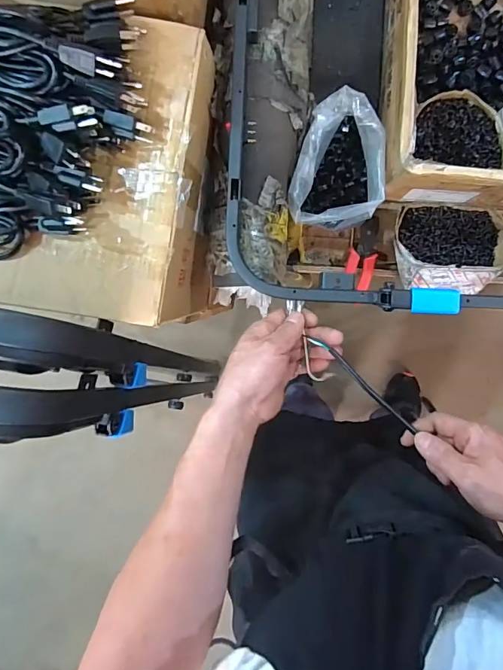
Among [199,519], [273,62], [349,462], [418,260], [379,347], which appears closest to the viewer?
[199,519]

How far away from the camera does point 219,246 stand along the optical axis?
552 mm

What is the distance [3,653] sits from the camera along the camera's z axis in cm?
164.1

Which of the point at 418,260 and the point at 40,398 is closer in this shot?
the point at 40,398

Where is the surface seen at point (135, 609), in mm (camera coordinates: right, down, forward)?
(-92, 220, 408)

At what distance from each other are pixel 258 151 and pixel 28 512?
157.3cm

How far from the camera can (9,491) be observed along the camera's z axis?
162.4 centimetres

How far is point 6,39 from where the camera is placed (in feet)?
1.348

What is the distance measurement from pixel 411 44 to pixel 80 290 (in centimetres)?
51.1

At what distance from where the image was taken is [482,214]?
652mm

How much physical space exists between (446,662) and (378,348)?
116.2 centimetres

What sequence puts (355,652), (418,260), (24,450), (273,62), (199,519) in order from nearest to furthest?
(355,652) → (199,519) → (273,62) → (418,260) → (24,450)

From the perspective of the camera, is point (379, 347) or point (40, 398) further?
point (379, 347)

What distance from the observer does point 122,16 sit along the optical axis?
0.437m

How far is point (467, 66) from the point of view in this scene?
0.610 metres

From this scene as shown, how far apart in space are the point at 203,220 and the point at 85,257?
173 mm

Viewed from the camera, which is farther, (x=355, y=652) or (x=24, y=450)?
(x=24, y=450)

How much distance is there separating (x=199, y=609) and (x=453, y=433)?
29.8 centimetres

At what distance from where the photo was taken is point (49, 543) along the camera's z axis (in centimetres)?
167.1

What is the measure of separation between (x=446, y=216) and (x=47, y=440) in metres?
1.499

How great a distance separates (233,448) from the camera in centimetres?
45.3

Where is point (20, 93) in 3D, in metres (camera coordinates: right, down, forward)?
(-0.233, -0.250, 0.429)

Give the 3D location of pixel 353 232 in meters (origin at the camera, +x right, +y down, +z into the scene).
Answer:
(0.185, -0.189, 0.735)
